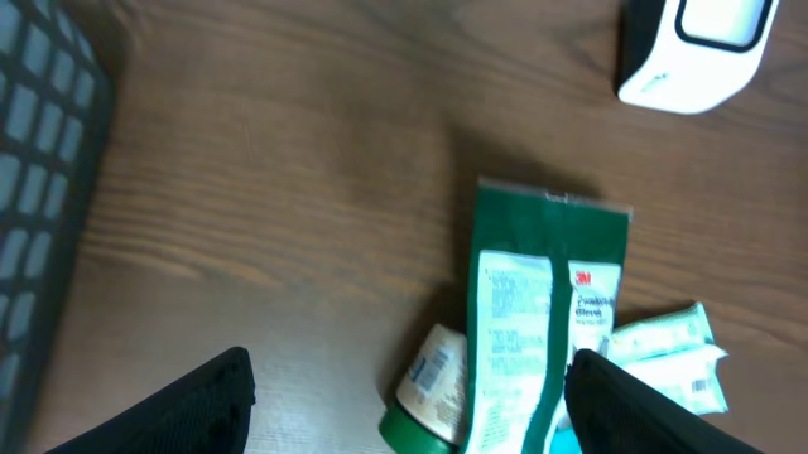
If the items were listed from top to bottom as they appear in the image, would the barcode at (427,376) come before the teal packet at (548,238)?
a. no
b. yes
a.
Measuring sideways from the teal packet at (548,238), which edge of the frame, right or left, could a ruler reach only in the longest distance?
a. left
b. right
a.
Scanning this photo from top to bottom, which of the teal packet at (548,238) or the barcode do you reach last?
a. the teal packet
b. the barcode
b.
